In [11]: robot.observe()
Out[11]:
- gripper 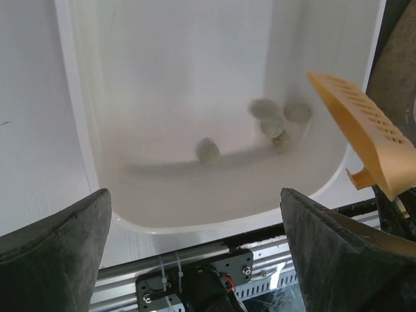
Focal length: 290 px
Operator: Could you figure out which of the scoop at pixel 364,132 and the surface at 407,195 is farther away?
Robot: The surface at 407,195.
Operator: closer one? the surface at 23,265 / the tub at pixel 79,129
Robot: The surface at 23,265.
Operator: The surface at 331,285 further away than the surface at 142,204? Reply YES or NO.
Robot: NO.
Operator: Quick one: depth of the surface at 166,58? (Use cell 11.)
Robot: 13.3in.
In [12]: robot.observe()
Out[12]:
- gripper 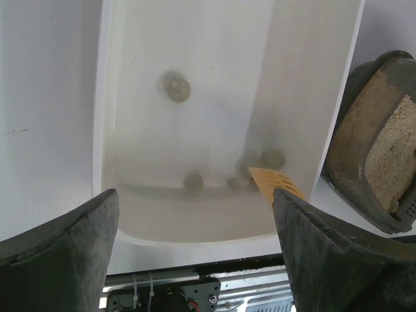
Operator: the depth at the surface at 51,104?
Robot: 13.7in.
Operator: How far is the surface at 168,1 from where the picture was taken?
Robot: 14.7in.
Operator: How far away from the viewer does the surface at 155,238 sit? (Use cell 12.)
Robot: 14.1in.
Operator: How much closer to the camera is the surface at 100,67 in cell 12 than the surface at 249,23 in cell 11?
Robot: 3.3in.
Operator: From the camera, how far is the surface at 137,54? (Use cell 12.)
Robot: 14.7in.
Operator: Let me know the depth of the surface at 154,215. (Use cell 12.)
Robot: 16.1in.
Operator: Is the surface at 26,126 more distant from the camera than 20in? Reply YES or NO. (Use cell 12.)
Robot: NO.
